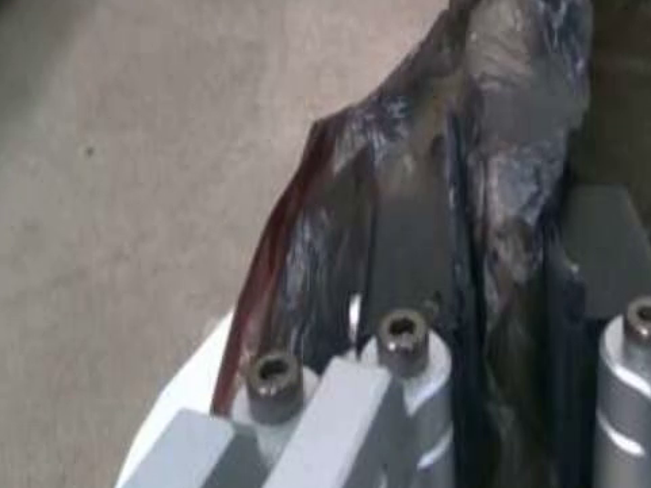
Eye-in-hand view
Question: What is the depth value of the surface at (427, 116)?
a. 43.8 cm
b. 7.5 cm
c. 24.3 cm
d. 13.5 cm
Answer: d

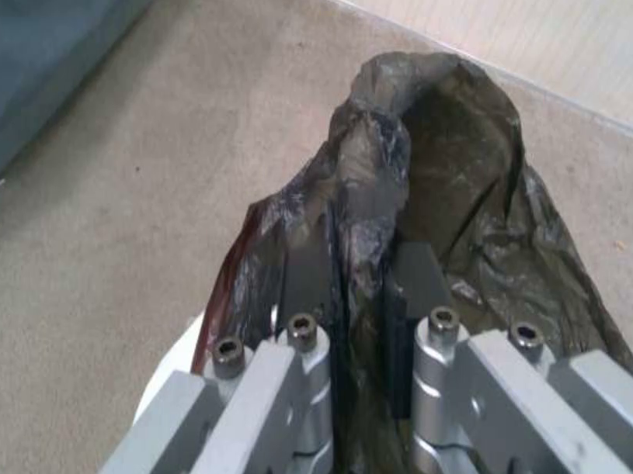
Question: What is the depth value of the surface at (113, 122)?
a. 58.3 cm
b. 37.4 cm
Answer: a

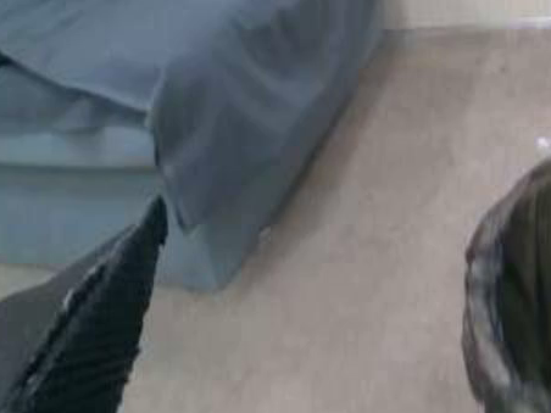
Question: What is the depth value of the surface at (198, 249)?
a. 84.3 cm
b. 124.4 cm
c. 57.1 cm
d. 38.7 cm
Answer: a

